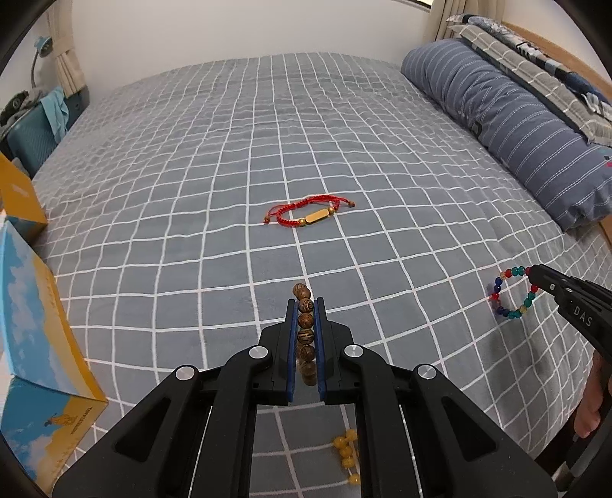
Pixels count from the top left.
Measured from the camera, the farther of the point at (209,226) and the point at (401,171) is the point at (401,171).
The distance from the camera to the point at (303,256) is 22.9 cm.
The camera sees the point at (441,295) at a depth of 21.0 cm.
